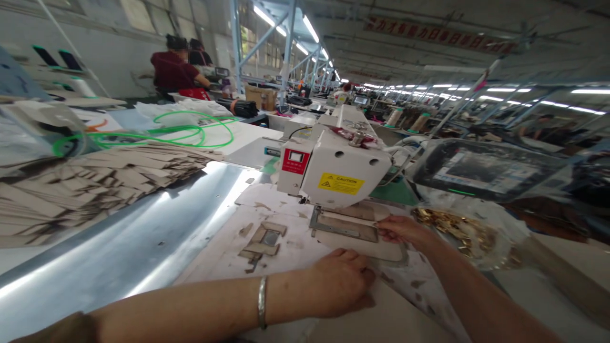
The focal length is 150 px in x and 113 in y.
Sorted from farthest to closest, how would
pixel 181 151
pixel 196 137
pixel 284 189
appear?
pixel 196 137
pixel 181 151
pixel 284 189

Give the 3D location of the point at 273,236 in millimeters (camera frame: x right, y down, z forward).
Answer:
(-71, 175, 314)

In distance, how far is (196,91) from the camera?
6.185ft

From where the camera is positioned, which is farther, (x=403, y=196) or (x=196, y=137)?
(x=196, y=137)

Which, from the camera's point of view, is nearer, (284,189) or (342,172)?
(342,172)

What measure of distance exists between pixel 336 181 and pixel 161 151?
557 millimetres

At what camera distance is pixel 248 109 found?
1.287 m

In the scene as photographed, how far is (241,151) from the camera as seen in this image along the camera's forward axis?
641 mm

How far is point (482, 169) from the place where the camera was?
308mm

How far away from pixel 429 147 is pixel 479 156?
0.286ft

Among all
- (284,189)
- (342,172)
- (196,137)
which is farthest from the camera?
(196,137)

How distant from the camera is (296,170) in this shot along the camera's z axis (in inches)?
9.46

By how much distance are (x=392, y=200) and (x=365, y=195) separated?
325 millimetres

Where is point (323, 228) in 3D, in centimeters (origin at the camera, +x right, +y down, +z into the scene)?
(3.6, 16.8, 34.5)

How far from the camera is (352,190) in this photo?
23.9 centimetres

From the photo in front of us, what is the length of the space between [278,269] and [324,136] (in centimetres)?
31.5

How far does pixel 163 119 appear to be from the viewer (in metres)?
0.738

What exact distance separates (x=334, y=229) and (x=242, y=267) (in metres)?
0.198

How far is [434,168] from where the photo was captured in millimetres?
317

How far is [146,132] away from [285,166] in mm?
753

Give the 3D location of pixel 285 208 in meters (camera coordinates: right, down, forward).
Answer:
(-0.057, 0.120, 0.384)

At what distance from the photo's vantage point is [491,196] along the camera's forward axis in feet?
1.102
